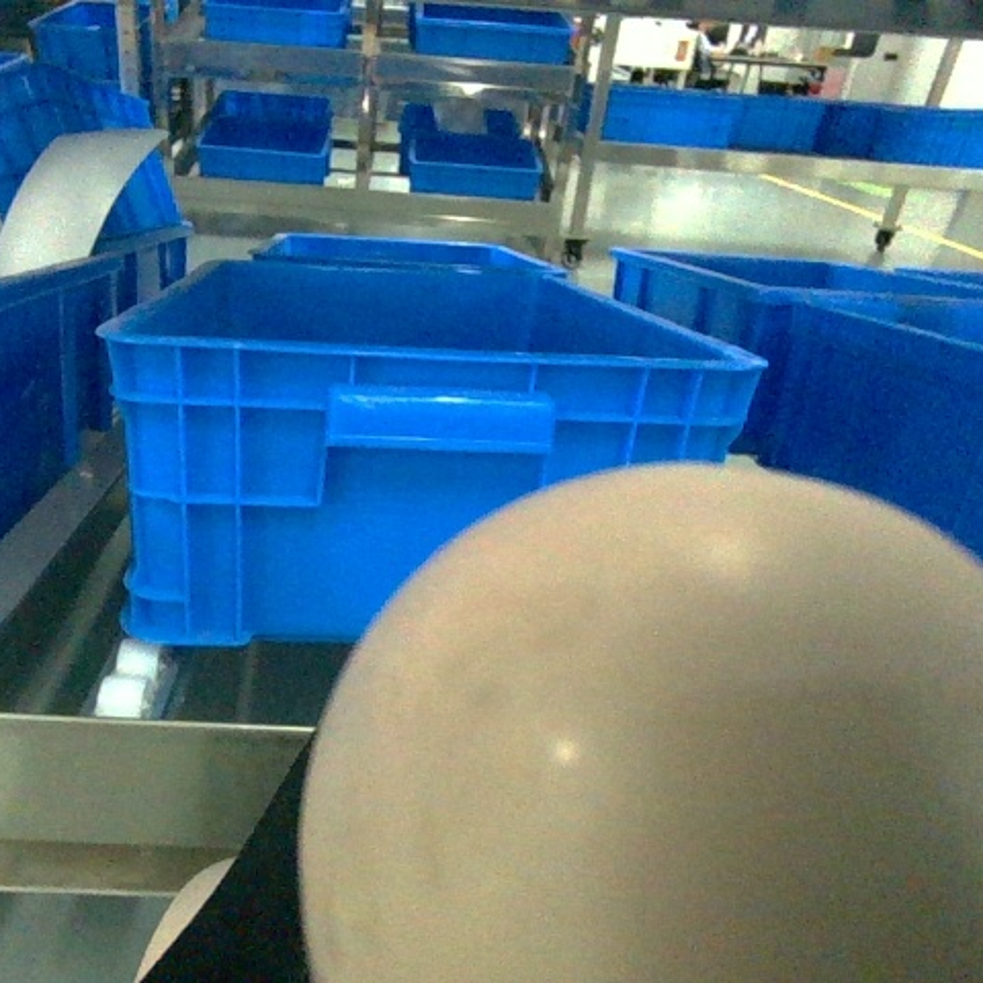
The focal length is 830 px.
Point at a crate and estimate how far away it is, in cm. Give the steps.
Pixel: (330, 418)
Edge pixels: (130, 457), (734, 434)
Size in pixels = √((734 - 130)² + (457 - 434)²) = 604 px
Real size ≈ 29.5 cm
Depth = focal length · real size / size in pixels = 830 · 29.5 / 604 = 40.5 cm
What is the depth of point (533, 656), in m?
0.070
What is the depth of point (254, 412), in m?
0.387
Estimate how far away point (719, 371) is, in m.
0.388
